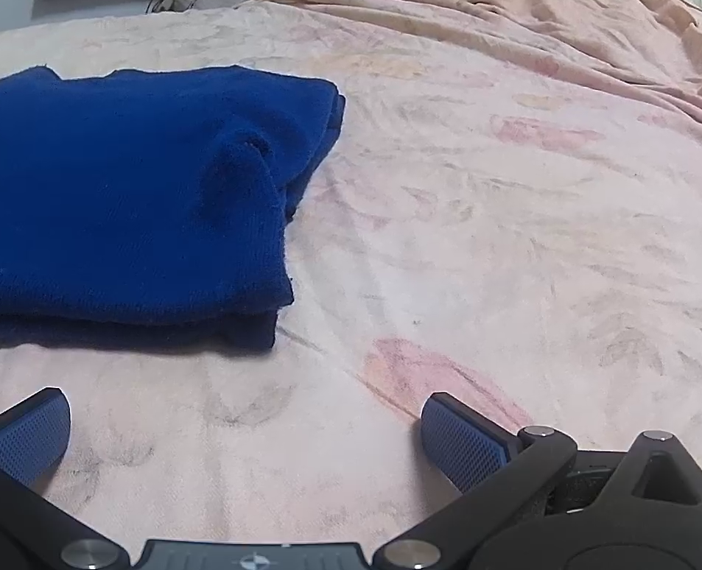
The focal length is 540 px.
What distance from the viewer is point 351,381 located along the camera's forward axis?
0.544ft

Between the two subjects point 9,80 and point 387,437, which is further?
point 9,80

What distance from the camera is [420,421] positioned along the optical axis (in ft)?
0.509

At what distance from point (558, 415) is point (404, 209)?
126mm

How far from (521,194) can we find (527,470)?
0.698ft

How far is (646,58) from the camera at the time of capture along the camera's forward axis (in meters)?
0.545

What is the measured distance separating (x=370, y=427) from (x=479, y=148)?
0.213m

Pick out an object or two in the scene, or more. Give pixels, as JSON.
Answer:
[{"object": "rumpled orange cover", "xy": [628, 53]}]

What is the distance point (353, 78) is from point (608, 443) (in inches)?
13.29

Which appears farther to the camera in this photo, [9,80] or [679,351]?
[9,80]

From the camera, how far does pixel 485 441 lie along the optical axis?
4.05 inches

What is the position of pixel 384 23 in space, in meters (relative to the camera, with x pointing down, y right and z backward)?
(-0.293, 0.047, -0.572)

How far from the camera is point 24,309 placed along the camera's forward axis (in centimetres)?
15.4

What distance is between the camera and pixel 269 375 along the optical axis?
16.4 centimetres

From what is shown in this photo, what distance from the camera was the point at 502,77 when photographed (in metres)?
0.438

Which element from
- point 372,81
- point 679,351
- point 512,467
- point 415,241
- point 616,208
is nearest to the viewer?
point 512,467

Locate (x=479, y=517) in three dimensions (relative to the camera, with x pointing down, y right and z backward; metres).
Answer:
(0.031, 0.019, -0.069)

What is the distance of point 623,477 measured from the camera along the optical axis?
0.248 feet
